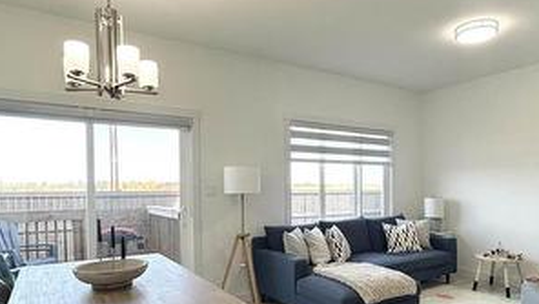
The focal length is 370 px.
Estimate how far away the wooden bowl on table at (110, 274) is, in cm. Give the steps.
Endpoints: (72, 273), (147, 268)
Real size: about 37.2 cm
Size in the image = sqrt((147 - 72)^2 + (273 - 268)^2) = 75 px
Depth = focal length * real size / size in the image = 370 * 37.2 / 75 = 183.5 cm
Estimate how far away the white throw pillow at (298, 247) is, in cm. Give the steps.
Endpoints: (295, 228), (305, 261)
Real size: about 35.4 cm
Size in the image = sqrt((305 - 295)^2 + (261 - 228)^2) = 34 px
Depth = focal length * real size / size in the image = 370 * 35.4 / 34 = 385.2 cm
